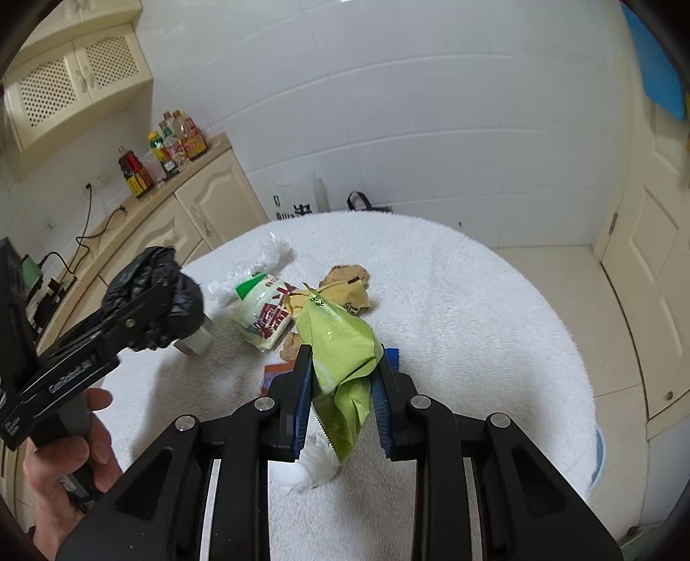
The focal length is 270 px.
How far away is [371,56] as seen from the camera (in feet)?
2.159

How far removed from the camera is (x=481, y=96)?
0.656 meters

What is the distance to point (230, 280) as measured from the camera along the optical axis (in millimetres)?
297

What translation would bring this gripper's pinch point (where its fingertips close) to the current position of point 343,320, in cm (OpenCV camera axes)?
(0.2, -2.0, -1.5)

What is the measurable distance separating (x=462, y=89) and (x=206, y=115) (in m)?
1.069

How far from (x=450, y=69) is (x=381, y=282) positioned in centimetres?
89.2

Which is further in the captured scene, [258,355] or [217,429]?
[258,355]

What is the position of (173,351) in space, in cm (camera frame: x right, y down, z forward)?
(-19.6, 8.1, 26.5)

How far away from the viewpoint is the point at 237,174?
1.111 metres

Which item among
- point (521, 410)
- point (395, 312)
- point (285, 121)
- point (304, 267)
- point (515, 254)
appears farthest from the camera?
point (515, 254)

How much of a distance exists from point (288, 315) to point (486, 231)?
1.143m

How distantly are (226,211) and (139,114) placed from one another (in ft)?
2.846

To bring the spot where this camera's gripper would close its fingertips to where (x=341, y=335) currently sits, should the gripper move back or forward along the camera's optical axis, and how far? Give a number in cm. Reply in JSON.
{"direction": "back", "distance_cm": 2.0}

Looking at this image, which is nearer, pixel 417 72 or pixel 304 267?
pixel 304 267

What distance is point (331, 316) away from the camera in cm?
11.8

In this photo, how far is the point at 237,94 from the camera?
0.838 m

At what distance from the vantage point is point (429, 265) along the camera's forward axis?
0.771ft

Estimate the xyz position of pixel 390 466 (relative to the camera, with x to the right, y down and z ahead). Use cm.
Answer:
(3.2, 11.0, 12.8)

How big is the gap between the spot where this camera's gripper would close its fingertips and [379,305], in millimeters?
100

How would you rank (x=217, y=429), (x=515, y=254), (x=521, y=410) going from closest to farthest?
1. (x=217, y=429)
2. (x=521, y=410)
3. (x=515, y=254)

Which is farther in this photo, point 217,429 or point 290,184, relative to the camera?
point 290,184

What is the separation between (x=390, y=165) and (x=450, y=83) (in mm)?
423

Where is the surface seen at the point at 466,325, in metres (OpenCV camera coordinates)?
(0.098, 0.032, 0.182)

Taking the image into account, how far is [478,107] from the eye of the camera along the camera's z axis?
689 millimetres

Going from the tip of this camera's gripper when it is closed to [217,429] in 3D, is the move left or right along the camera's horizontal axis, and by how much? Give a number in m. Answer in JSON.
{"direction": "left", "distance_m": 0.037}

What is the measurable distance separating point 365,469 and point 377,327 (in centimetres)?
11.0

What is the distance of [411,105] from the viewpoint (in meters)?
0.767
